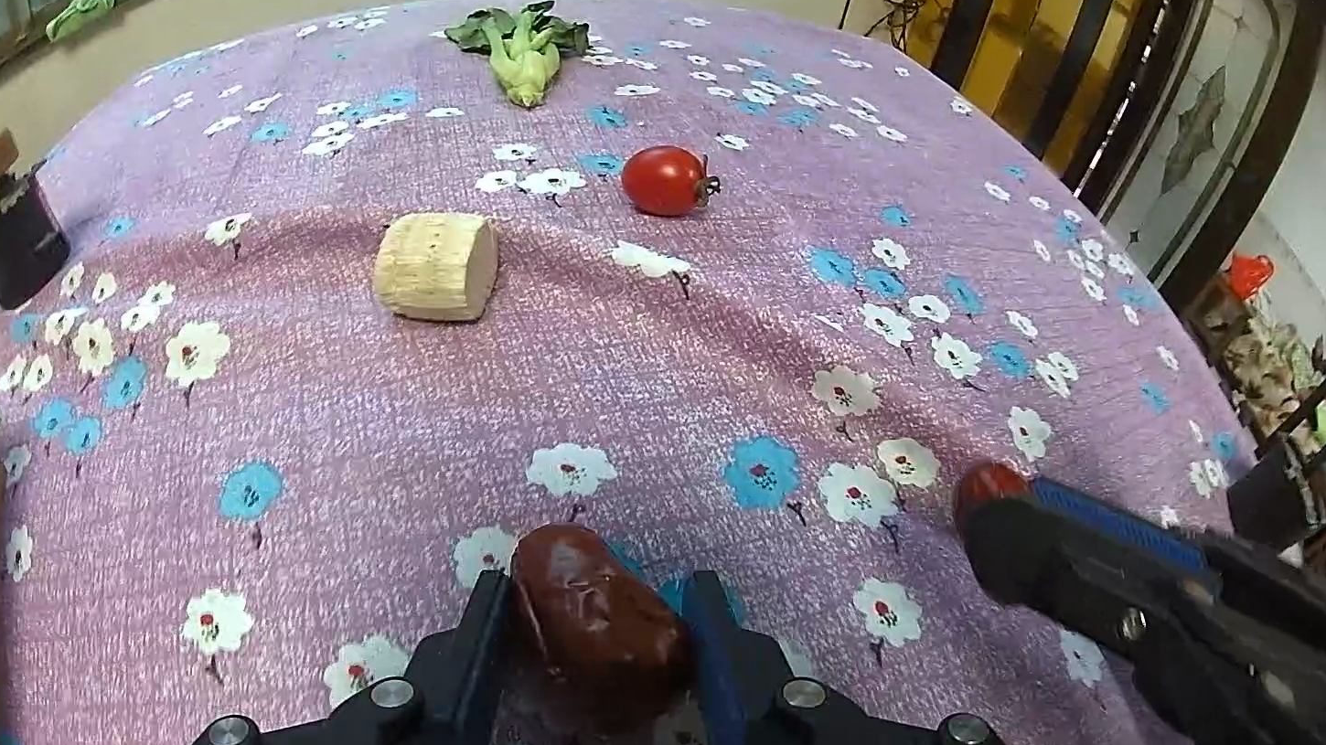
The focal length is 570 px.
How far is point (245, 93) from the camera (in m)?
0.293
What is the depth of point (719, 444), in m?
0.155
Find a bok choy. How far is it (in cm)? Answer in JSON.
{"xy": [518, 49], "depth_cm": 27.7}
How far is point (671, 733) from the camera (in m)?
0.112
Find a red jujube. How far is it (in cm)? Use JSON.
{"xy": [596, 633], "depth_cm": 9.9}
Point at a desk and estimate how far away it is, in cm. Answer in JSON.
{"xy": [807, 280], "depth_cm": 20.1}
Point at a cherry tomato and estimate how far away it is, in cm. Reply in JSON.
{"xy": [665, 180], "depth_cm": 19.7}
